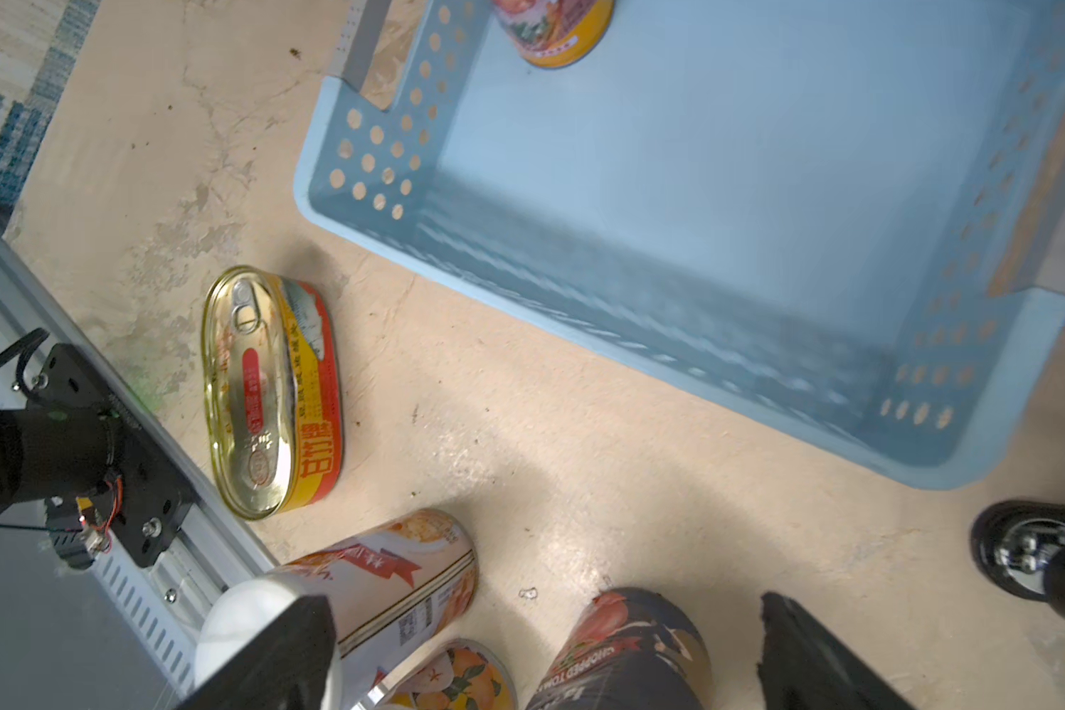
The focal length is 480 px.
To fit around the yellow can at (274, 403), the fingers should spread 83 mm.
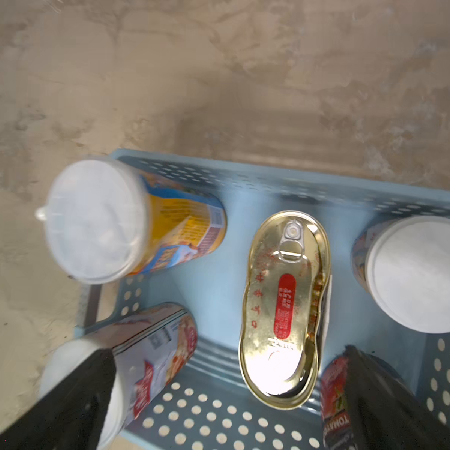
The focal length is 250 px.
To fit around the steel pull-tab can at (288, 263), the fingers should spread 61 mm.
